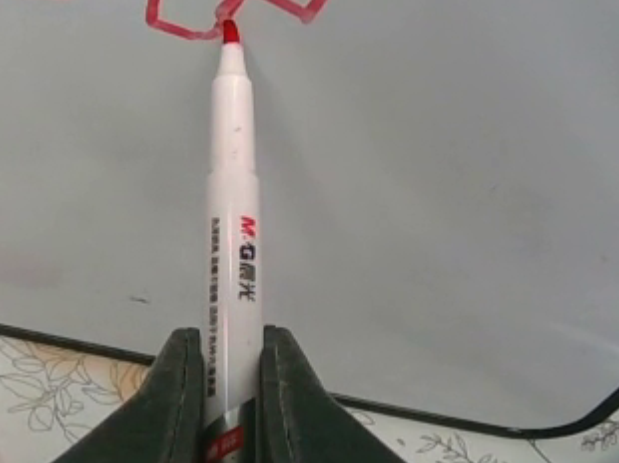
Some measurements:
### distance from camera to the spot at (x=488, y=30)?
approx. 15.6 centimeters

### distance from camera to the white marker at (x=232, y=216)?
approx. 13.1 centimeters

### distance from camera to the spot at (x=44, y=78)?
approx. 17.7 centimeters

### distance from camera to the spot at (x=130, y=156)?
approx. 19.5 centimeters

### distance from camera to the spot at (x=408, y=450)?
approx. 27.9 centimeters

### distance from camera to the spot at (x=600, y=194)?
approx. 19.0 centimeters

